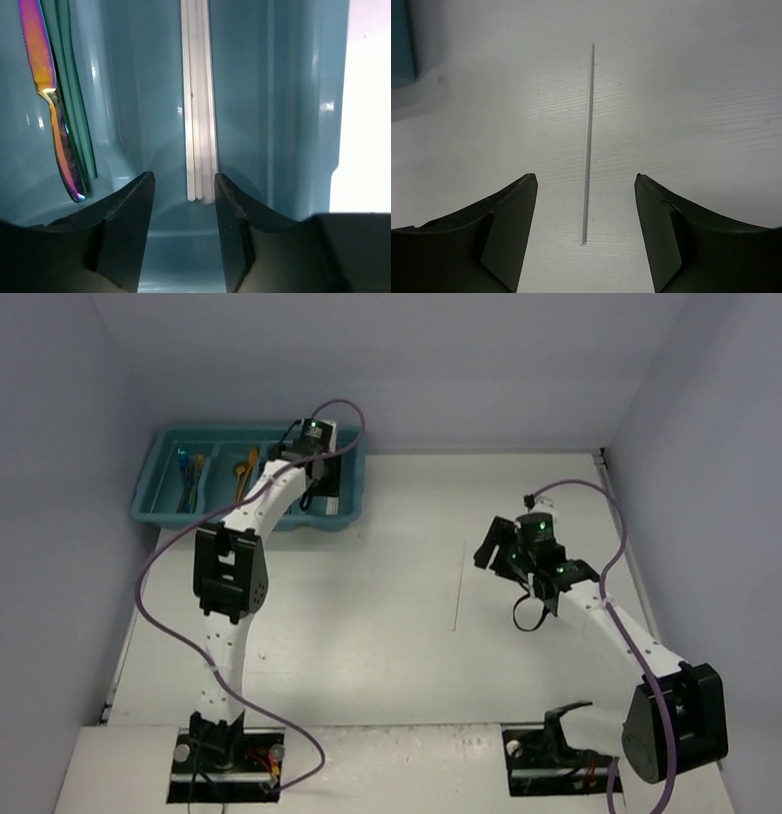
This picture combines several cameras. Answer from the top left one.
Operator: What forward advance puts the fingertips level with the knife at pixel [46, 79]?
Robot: Approximately 8.3cm.
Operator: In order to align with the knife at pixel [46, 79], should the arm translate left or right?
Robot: My answer: left.
